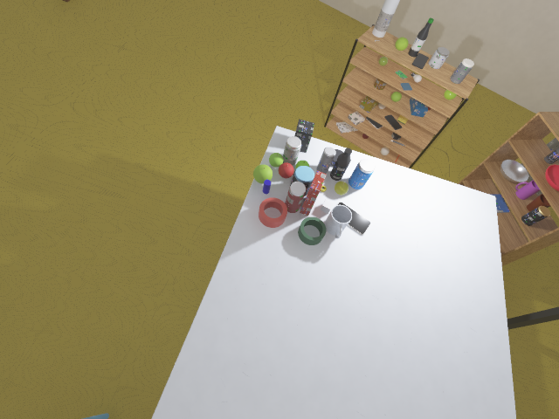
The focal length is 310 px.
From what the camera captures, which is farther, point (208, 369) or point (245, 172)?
point (245, 172)

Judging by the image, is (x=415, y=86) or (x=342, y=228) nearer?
(x=342, y=228)

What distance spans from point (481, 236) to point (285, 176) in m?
0.901

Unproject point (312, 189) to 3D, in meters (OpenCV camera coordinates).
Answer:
(0.119, -0.072, 1.120)

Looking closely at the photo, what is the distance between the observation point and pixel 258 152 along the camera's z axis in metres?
2.518

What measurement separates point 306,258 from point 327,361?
36.0 cm

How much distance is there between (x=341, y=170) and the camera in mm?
1323

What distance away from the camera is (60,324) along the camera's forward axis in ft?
5.628

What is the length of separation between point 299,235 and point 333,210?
0.547 ft

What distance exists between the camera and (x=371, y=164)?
128.3cm

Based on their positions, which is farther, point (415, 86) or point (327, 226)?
point (415, 86)

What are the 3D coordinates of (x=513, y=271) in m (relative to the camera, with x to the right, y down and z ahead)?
(1.743, 0.466, 2.292)

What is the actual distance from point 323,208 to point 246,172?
1.241 meters

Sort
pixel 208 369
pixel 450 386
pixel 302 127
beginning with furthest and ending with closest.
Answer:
pixel 302 127 > pixel 450 386 > pixel 208 369

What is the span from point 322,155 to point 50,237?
1799 millimetres

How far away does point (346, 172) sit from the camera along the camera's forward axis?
55.93 inches

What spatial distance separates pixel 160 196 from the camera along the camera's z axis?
2193 mm

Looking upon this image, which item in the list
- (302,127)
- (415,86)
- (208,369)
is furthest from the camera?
(415,86)

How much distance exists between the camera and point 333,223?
1182mm

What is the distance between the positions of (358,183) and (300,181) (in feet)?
0.931

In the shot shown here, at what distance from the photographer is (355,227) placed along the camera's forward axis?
1.272m

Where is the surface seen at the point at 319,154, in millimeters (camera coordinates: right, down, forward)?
(188, -262, 1453)

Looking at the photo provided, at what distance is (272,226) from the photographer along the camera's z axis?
121.7 cm
